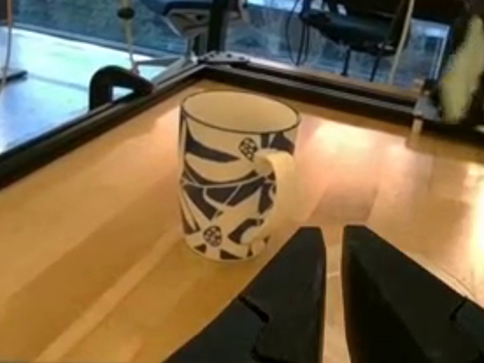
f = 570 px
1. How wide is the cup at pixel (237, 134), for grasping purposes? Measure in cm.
7.8
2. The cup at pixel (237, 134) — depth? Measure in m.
0.364
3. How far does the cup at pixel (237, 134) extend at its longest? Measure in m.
0.125
